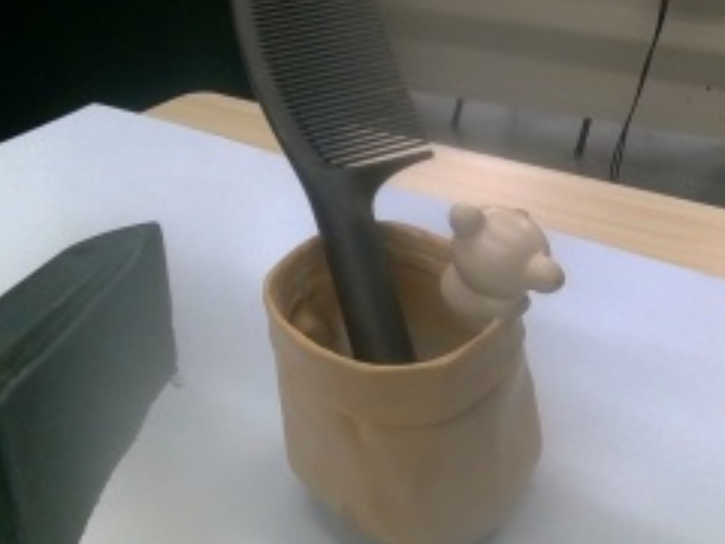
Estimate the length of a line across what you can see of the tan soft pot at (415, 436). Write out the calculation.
Actual size ≈ 7.3 cm
Edge pixels: (284, 414), (526, 373)
Apparent size = √((526 - 284)² + (414 - 373)²) = 245 px
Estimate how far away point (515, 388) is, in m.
0.191
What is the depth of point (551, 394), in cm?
25.4
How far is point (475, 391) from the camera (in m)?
0.174
